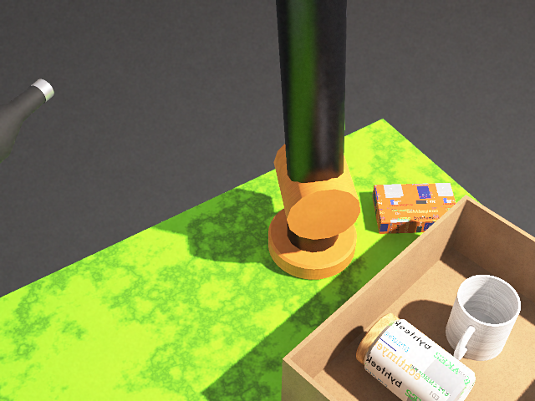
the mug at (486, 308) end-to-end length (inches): 4.8
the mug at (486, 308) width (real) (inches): 3.3
